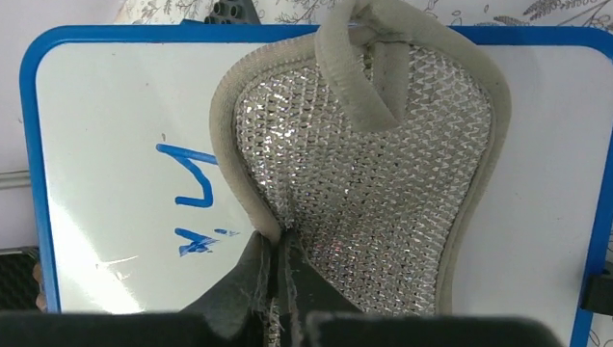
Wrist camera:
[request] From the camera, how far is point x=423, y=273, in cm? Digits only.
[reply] 14.5
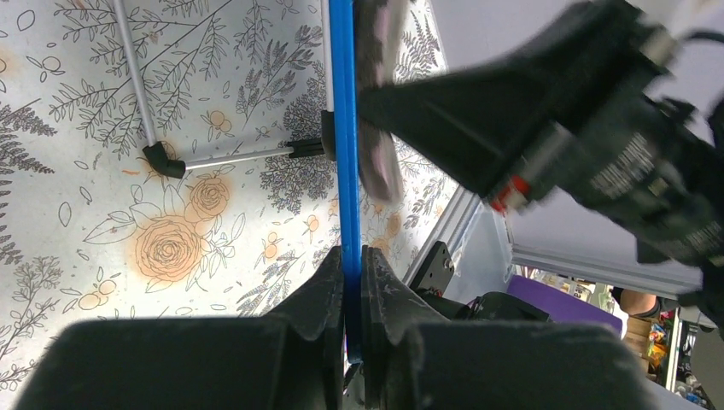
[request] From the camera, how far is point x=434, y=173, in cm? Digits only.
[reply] 47.3
